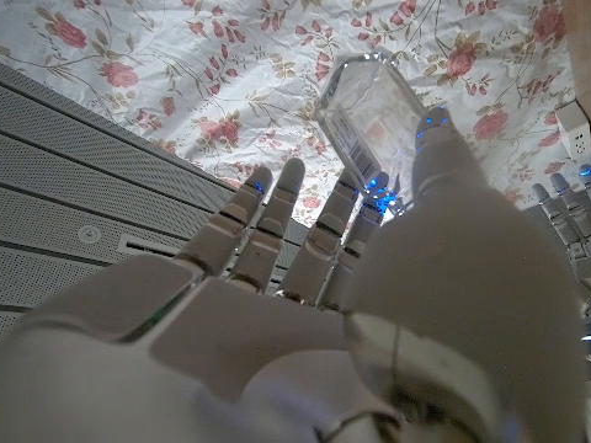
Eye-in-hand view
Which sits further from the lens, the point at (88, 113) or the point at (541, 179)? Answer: the point at (88, 113)
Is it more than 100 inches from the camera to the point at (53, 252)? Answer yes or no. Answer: No
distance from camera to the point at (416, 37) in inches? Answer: The depth is 20.0 inches.
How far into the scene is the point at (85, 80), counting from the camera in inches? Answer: About 25.2 inches.
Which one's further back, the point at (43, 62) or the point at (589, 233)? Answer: The point at (43, 62) is further away.
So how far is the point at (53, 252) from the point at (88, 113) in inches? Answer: Looks like 25.2 inches.
